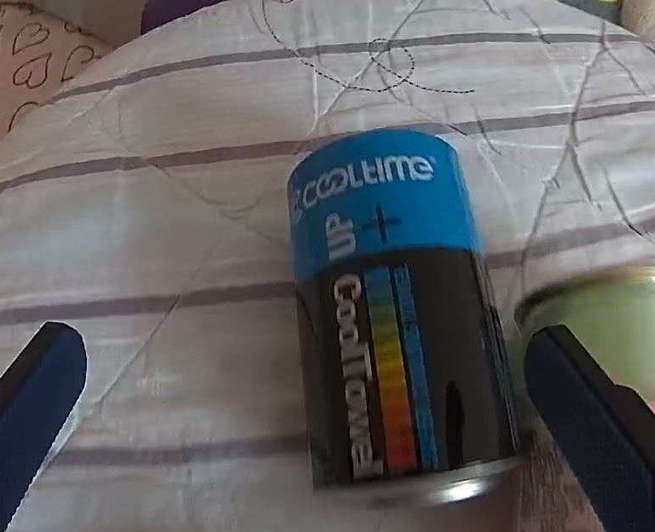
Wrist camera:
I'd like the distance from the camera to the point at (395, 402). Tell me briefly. The estimated depth of the point at (395, 402) from the camera is 13.3 cm.
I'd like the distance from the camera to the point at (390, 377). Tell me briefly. The estimated depth of the point at (390, 377) from the camera is 13.5 cm.
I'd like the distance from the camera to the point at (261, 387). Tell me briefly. The estimated depth of the point at (261, 387) from the camera is 18.7 cm.
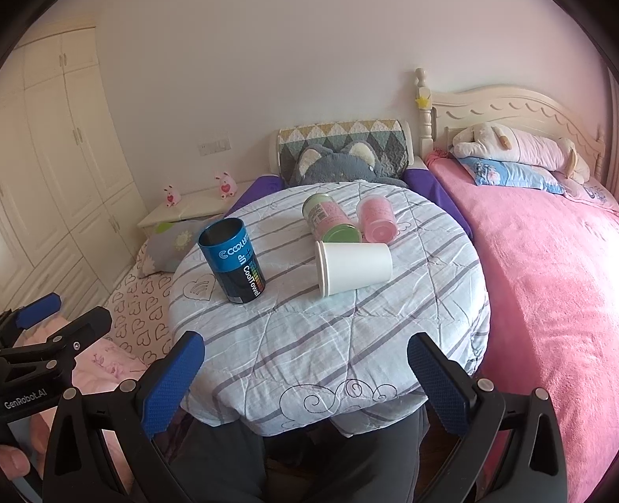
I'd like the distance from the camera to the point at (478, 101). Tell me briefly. The estimated depth of the point at (478, 101) from the camera is 90.5 cm.
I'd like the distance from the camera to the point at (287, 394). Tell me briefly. The estimated depth of the point at (287, 394) from the camera is 22.0 cm.
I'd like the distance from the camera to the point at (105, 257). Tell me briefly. The estimated depth of the point at (105, 257) from the camera is 140.9 cm.
